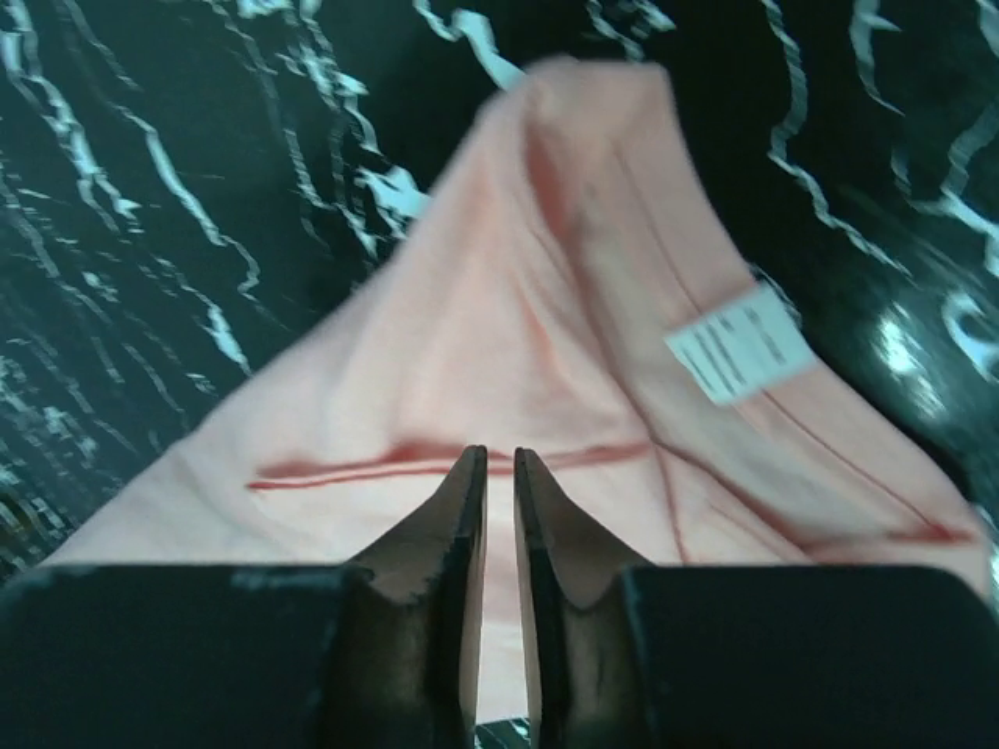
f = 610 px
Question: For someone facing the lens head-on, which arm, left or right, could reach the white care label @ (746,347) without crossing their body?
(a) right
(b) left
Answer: (b)

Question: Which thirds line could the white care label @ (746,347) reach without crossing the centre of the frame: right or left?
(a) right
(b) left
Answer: (a)

